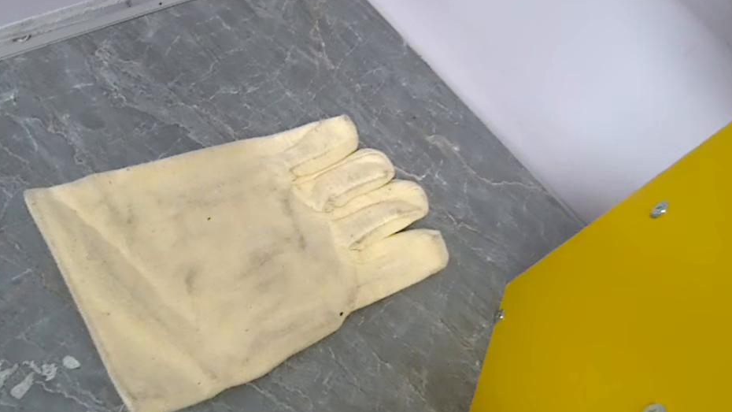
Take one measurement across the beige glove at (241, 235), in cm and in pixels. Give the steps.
Physical size ≈ 13.5 cm
Endpoints: (204, 149), (292, 354)
Size in pixels = √((292 - 204)² + (354 - 149)²) = 223 px
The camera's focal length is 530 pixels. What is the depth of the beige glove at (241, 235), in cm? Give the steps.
Distance from the camera = focal length × physical size / size in pixels = 530 × 13.5 / 223 = 32.1 cm
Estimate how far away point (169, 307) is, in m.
0.280
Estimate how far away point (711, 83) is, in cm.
43.1
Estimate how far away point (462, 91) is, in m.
0.526
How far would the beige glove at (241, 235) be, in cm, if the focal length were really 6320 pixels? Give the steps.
Distance from the camera = focal length × physical size / size in pixels = 6320 × 13.5 / 223 = 382.6 cm
